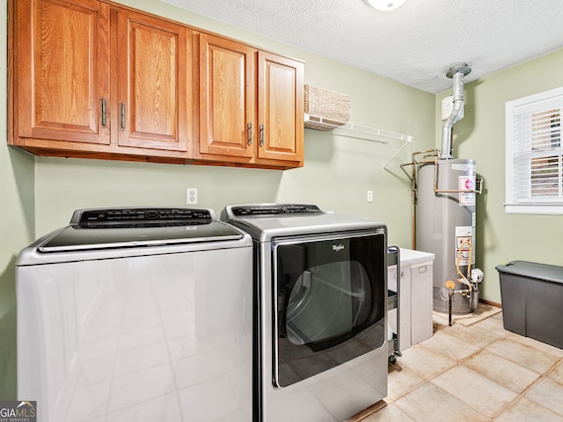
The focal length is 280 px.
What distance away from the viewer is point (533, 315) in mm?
2308

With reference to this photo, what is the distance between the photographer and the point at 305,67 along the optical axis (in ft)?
8.23

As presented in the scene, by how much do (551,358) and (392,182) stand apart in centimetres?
194

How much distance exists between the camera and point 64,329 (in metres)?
0.96

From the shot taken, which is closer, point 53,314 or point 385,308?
point 53,314

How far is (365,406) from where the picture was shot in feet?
5.21

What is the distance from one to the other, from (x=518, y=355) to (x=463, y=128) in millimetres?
2371

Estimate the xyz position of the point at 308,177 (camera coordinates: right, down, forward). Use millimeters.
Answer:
(247, -305, 2525)

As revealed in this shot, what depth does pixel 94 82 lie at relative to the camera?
1454 mm

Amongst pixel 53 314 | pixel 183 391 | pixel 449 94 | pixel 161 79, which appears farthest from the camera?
pixel 449 94

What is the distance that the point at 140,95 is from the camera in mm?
1557

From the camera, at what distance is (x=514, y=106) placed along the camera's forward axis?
278 cm

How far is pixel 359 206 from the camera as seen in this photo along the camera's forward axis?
2837 mm

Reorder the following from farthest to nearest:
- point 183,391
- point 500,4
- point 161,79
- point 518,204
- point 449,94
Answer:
point 449,94
point 518,204
point 500,4
point 161,79
point 183,391

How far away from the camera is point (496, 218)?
295 centimetres

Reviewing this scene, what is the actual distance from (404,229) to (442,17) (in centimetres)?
203

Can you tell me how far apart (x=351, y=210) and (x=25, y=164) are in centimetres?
241

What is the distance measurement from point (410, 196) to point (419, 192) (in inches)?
7.8

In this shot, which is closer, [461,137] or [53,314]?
[53,314]

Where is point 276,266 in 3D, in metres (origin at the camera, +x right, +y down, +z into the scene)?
(-0.02, 0.26, 1.29)

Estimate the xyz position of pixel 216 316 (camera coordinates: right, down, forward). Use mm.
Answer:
(-276, 451, 1201)

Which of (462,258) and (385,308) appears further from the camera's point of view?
(462,258)

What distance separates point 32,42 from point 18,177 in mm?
630
